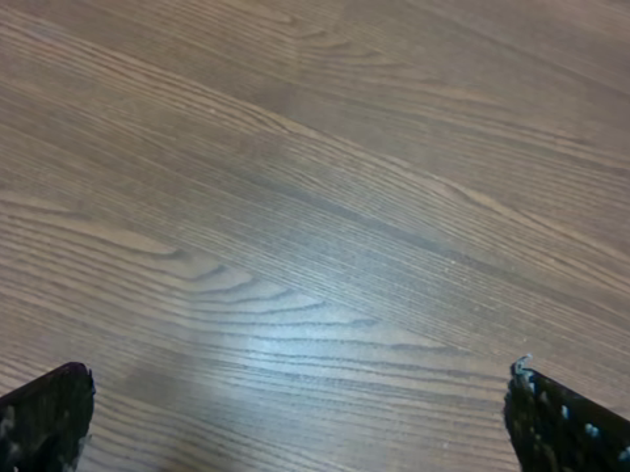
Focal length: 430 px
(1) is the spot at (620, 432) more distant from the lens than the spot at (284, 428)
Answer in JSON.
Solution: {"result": false}
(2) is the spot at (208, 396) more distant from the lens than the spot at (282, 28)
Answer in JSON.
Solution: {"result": false}
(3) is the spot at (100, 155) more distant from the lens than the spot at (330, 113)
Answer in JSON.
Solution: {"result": false}
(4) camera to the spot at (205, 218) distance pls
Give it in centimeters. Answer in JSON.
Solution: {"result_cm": 37.7}
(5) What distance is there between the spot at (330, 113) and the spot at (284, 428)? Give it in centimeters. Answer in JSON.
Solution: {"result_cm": 29.9}
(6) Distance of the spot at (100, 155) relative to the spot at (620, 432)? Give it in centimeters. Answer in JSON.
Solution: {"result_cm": 40.2}
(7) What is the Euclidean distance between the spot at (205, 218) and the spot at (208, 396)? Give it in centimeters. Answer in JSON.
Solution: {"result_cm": 15.0}
